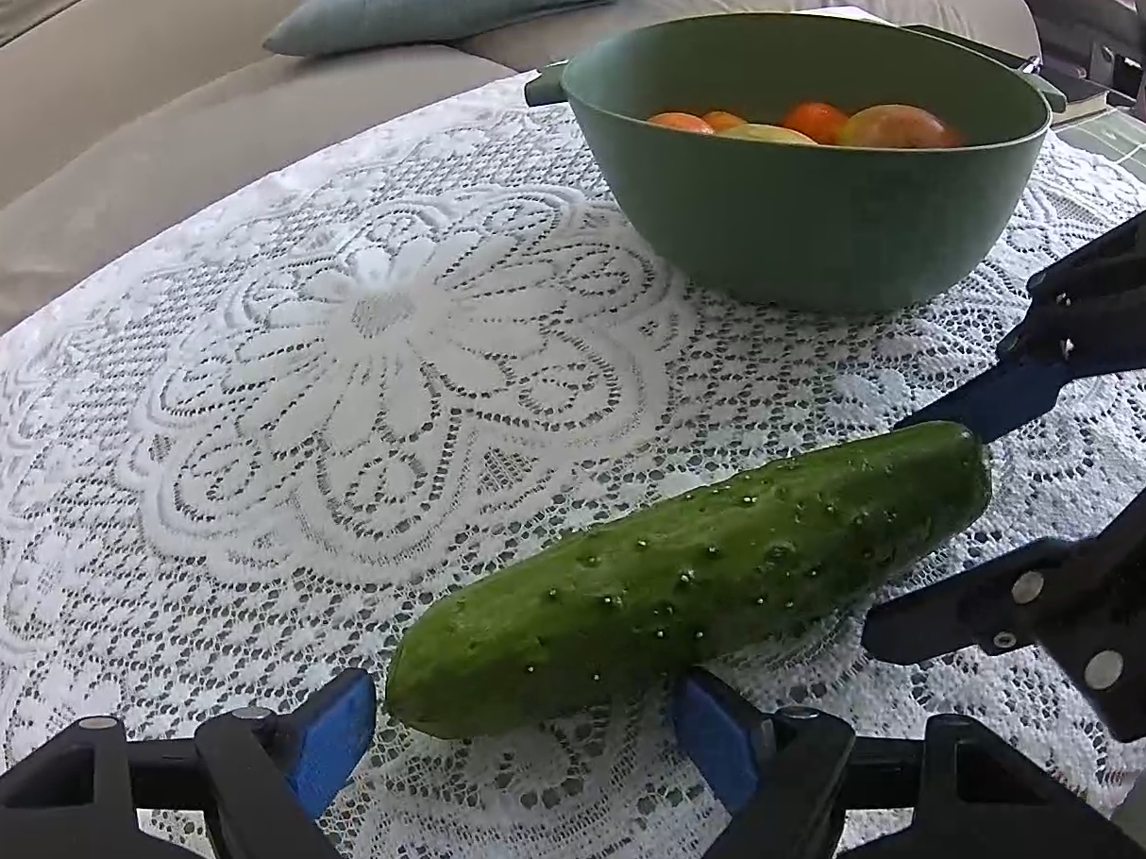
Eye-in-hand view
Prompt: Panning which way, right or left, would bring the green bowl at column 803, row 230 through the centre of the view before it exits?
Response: right

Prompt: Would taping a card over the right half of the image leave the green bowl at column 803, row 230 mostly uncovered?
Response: no

